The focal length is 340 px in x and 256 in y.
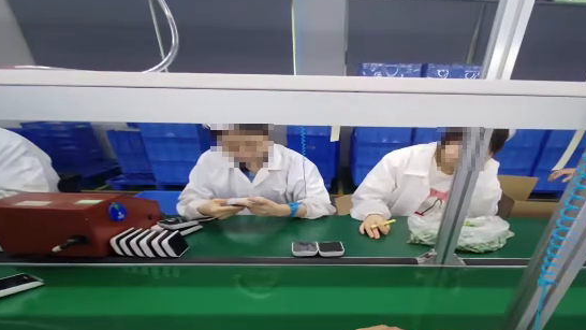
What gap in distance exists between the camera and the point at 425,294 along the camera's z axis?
1086 mm

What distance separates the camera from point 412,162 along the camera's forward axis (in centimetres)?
110.3

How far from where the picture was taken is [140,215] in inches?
39.68

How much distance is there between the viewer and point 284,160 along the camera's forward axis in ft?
3.794

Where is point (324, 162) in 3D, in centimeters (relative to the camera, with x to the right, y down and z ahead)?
(35.6, -2.7, 390.0)

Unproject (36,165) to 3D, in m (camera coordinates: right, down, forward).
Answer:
(-0.877, 0.026, 1.365)

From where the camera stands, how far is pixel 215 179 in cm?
119.6

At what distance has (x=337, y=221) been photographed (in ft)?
3.549

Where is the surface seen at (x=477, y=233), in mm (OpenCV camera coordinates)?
(482, 223, 806)

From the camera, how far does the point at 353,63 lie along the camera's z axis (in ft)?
13.821

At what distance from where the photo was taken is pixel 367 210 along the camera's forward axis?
1073mm

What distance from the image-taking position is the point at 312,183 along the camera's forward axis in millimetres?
1152
